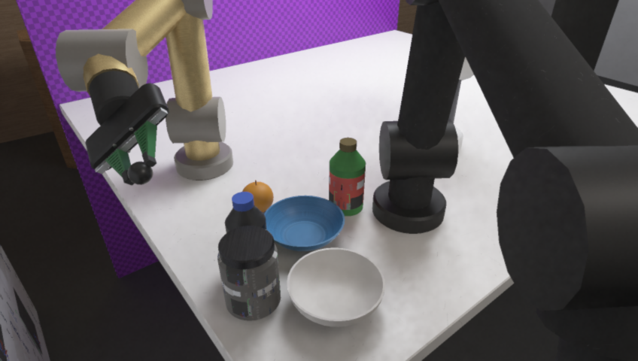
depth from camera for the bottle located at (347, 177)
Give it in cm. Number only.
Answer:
72.8
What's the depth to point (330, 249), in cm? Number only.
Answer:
63.8
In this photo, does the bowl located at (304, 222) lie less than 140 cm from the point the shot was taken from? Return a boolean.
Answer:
True
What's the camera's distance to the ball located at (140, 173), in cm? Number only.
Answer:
52.8
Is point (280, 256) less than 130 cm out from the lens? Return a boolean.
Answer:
True
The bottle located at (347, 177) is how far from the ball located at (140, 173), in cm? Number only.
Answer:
33.7
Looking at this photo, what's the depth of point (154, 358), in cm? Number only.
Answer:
130.9
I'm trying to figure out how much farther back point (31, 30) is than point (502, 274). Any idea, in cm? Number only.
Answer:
45.6
